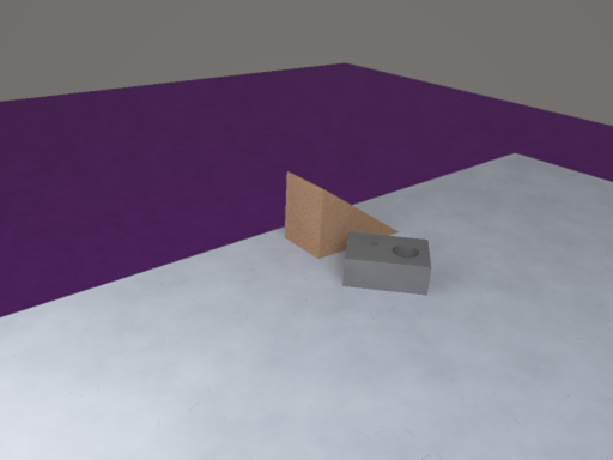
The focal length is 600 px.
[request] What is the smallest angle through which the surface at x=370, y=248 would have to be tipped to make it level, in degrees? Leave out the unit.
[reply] 1
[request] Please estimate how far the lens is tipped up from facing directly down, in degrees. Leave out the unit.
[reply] 65
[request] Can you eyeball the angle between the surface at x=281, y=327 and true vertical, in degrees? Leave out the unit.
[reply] 90
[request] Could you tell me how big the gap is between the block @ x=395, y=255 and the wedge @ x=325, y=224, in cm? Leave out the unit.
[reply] 1.6
